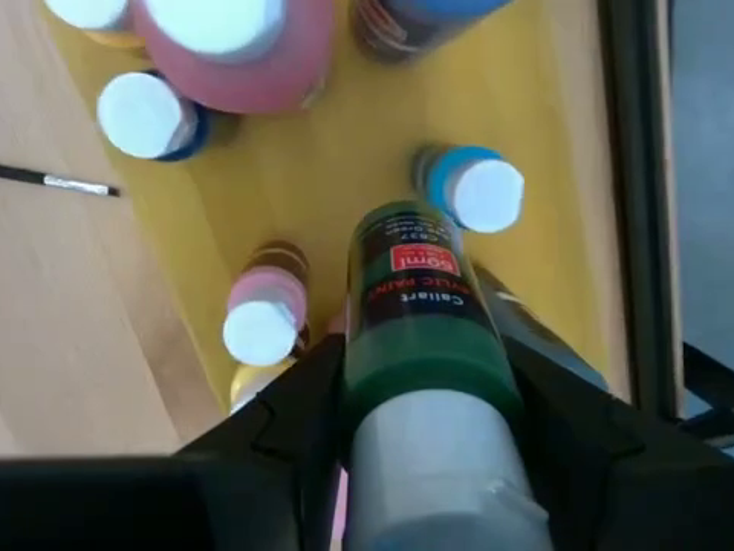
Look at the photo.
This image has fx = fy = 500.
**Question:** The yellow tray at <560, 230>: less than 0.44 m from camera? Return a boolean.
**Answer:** true

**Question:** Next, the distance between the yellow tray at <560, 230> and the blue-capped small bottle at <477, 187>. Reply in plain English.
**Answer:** It's about 0.135 m.

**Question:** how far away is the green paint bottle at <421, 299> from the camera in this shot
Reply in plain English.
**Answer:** Its depth is about 0.091 m.

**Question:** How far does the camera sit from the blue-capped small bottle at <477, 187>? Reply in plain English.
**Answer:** Close to 0.179 m.

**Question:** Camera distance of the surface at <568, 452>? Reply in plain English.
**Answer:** 0.069 m or so.

